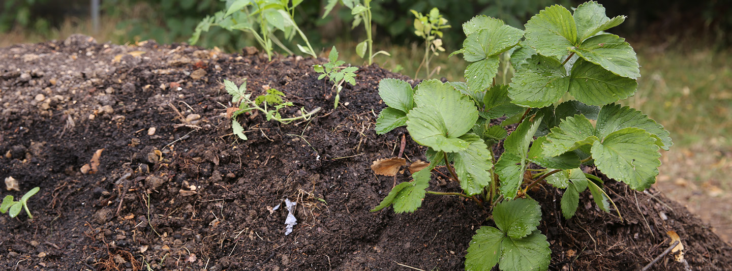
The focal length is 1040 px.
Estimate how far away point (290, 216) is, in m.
1.124
